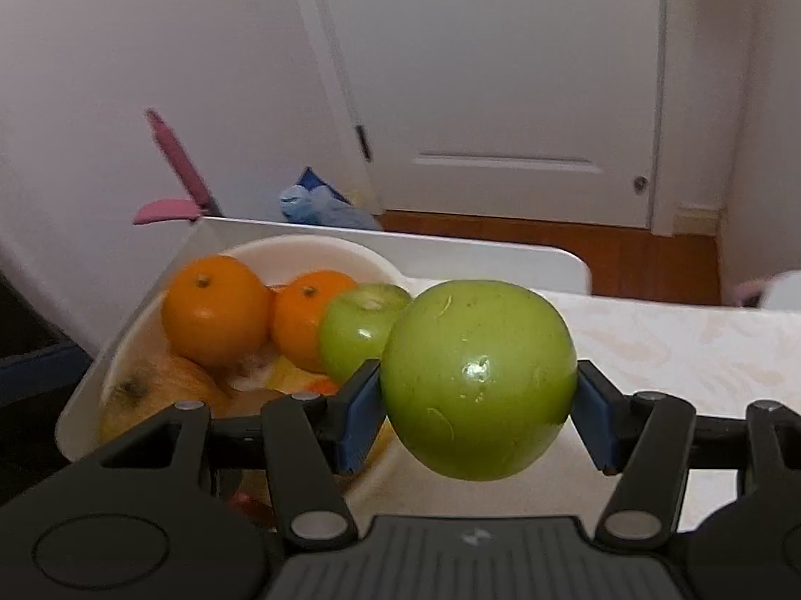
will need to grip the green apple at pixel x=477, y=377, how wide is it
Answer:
It measures about 4.6cm.
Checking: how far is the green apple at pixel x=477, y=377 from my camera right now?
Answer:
11.2cm.
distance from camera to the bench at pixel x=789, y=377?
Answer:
Depth: 24.9cm.
